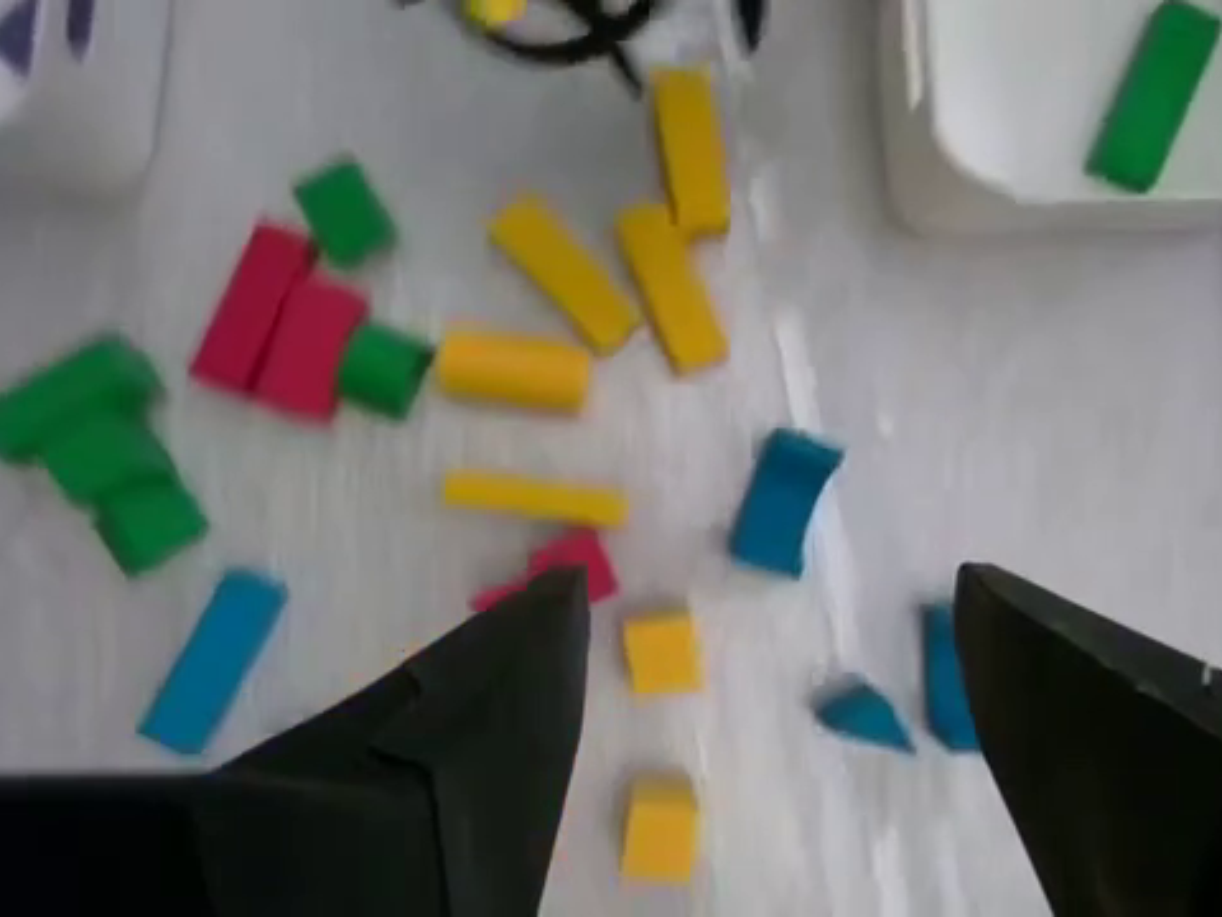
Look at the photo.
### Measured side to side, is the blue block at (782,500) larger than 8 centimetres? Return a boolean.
false

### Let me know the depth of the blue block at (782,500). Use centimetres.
36.6 centimetres

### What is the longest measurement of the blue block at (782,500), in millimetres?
60 millimetres

